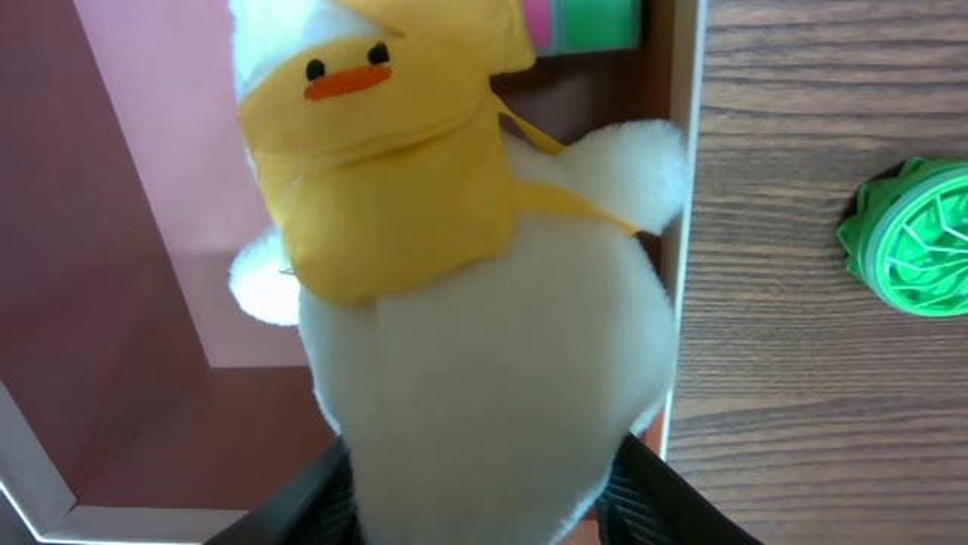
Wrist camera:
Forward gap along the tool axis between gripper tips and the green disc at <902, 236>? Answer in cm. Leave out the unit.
7.7

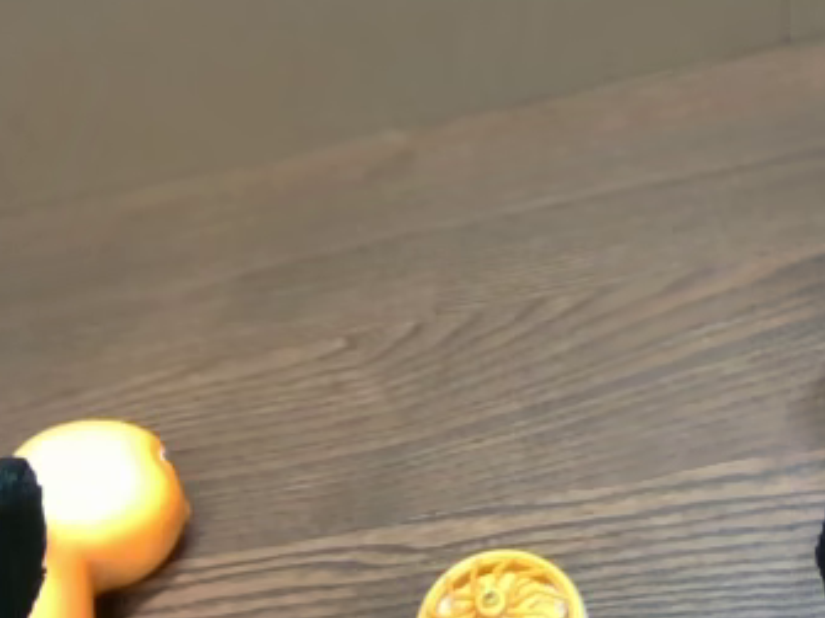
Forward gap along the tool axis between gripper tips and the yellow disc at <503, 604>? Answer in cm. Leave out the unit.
9.1

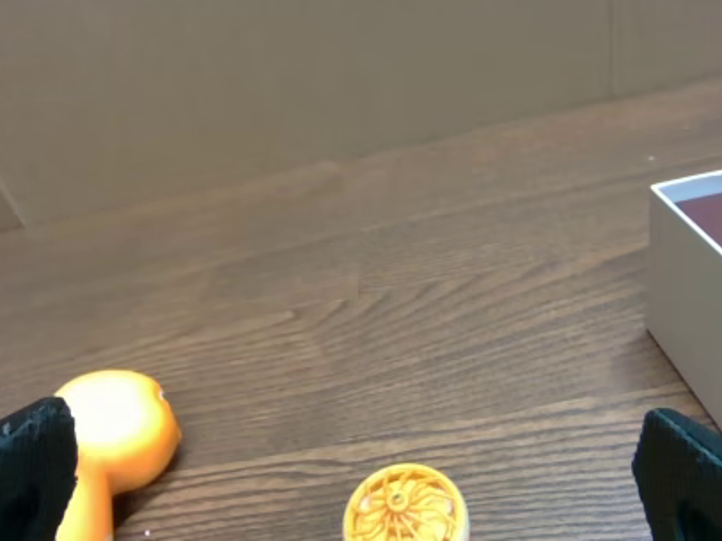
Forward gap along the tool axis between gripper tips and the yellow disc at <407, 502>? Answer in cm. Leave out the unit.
9.1

